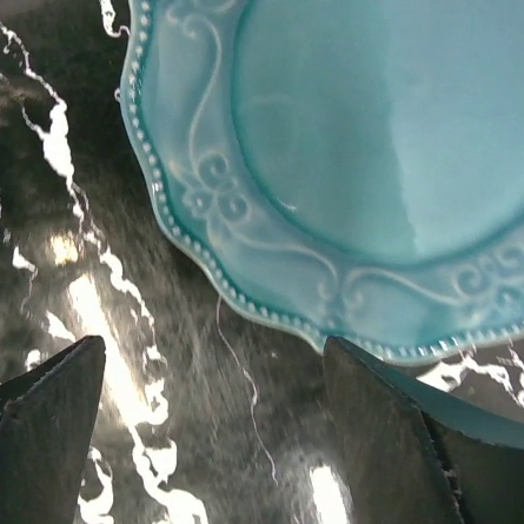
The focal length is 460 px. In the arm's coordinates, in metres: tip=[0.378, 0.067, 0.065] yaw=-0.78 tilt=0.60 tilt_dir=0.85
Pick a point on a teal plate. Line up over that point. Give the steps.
Teal plate: pixel (366, 165)
Where the gripper would land: (219, 297)
Offset right in the picture ≈ 0.058 m
Offset up in the picture ≈ 0.056 m
Picture right, in the arm's axes = (cos(yaw), sin(yaw)) = (cos(-0.78), sin(-0.78)) = (0.711, -0.703)
Picture up, in the arm's axes = (-sin(yaw), cos(yaw)) = (0.703, 0.711)
Move = offset right × picture right + offset up × picture up = 0.058 × (0.711, -0.703) + 0.056 × (0.703, 0.711) = (0.081, -0.001) m
New position = tip + move = (0.378, 0.067) + (0.081, -0.001) = (0.459, 0.066) m
Distance to move = √(0.081² + (-0.001)²) = 0.081 m
Already lined up (within 0.02 m)? 0.081 ≥ 0.02, so no
